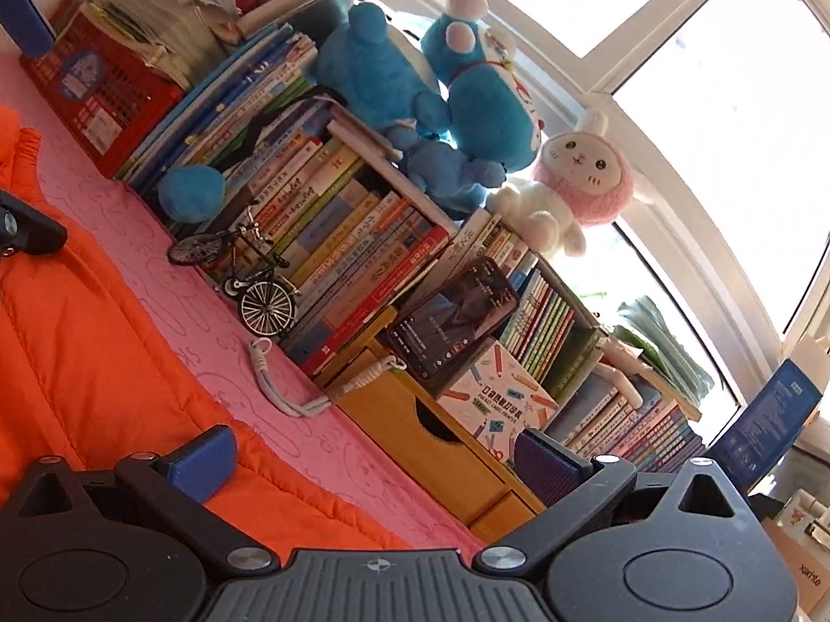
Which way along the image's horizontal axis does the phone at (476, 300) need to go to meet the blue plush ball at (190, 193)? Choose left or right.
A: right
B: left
B
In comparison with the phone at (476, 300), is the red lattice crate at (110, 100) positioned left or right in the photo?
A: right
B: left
B
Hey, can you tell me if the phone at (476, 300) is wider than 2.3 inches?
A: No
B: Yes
B
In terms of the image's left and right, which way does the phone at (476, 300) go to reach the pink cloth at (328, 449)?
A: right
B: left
B
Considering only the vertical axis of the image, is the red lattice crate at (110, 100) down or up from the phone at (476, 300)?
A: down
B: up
B
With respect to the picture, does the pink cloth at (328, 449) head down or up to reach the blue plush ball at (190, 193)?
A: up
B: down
A
